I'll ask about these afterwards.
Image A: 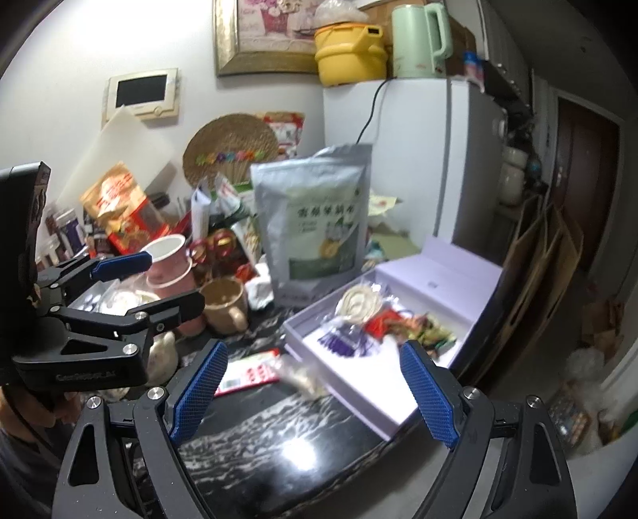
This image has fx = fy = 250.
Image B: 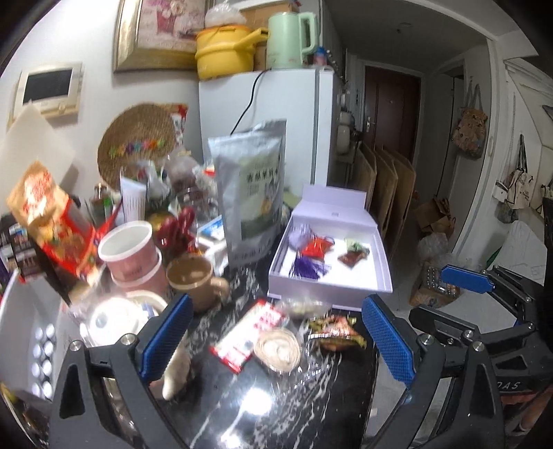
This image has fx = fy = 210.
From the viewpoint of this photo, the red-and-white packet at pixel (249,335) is 0.308 m away.
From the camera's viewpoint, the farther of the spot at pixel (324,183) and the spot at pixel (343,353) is the spot at pixel (324,183).
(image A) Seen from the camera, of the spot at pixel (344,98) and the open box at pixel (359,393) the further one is the spot at pixel (344,98).
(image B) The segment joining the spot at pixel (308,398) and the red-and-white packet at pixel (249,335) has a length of 0.137 m.
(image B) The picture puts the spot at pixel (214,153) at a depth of 0.309 m.
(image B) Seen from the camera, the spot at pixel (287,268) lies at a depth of 0.443 m.
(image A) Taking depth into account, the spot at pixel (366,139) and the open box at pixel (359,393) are 0.656 m apart.
